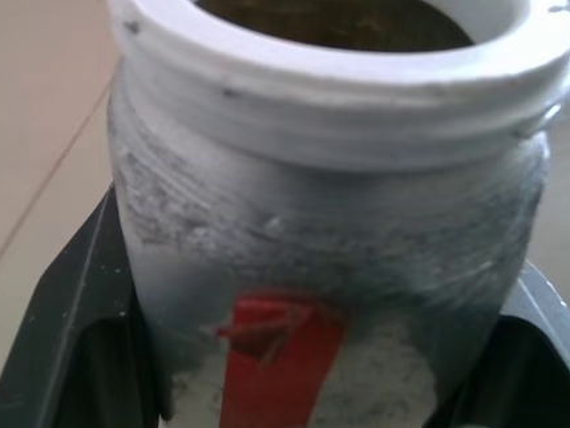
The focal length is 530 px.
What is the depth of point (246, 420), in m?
0.062
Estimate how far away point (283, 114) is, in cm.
4.9
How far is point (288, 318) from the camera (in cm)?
5.6
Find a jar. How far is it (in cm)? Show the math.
Position in the image: (348, 223)
Endpoints: (114, 170), (544, 175)
Span in the image = sqrt((544 - 114)**2 + (175 - 170)**2) = 430 px
Actual span ~ 4.7 cm
Distance from the camera = focal length * actual span / span in the image = 530 * 4.7 / 430 = 5.8 cm
